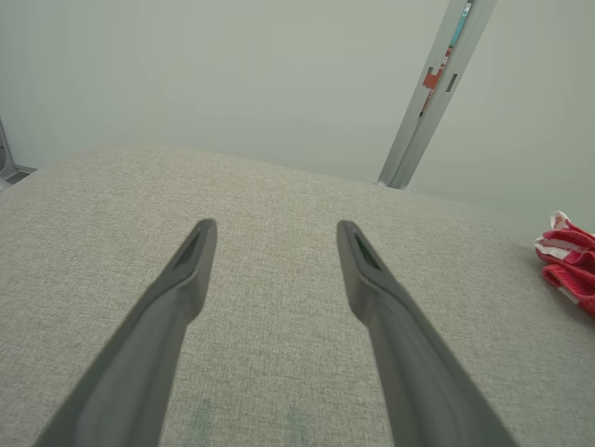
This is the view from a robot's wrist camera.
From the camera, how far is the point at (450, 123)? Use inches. 26.4 inches
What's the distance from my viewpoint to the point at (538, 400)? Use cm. 20.4 centimeters
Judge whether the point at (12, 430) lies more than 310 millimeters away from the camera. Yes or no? no
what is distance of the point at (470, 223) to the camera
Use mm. 385 millimeters
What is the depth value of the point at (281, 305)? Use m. 0.217 meters
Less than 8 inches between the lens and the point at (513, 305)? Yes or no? no
